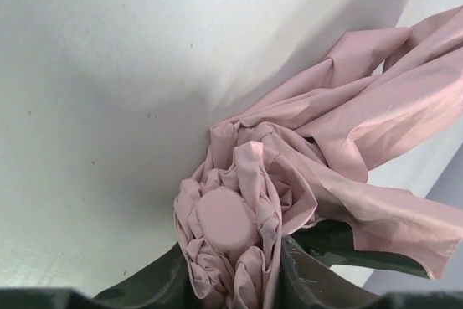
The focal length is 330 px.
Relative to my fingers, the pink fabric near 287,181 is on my right.
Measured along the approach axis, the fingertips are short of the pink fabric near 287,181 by 15 millimetres.
